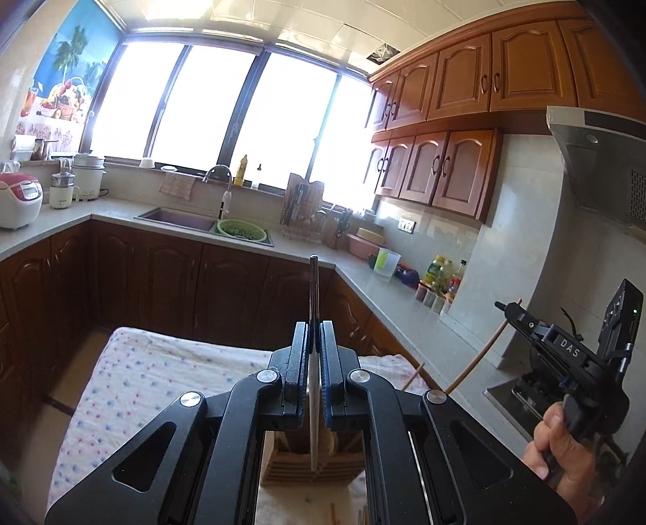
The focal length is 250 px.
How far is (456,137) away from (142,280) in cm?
176.3

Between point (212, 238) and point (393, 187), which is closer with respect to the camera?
point (212, 238)

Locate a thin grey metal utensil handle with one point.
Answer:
(314, 291)

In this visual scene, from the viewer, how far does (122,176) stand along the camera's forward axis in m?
1.35

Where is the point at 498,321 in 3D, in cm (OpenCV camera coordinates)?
(67.3, 20.1, 69.6)

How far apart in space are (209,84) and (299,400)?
7.050ft

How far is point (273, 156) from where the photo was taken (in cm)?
176.7

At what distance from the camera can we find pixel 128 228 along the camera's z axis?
1.01 meters

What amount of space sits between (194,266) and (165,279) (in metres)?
0.18

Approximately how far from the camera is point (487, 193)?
78.4cm

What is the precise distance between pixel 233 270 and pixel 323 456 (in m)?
1.11

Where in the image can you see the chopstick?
[481, 355]

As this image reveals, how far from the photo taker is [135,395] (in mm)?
308

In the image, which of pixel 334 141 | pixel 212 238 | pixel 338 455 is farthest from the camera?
pixel 334 141

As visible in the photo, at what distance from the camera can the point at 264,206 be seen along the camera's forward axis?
66.40 inches

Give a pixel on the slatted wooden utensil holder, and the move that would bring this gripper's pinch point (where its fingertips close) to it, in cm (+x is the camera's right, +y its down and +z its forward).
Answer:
[308,473], offset (-0.3, 23.6, 11.1)

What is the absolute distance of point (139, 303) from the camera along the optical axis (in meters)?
1.16

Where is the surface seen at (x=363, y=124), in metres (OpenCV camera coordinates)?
(0.408, -1.087, 1.688)

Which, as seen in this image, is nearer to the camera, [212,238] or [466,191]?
[466,191]

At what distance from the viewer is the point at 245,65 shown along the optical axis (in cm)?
145.8
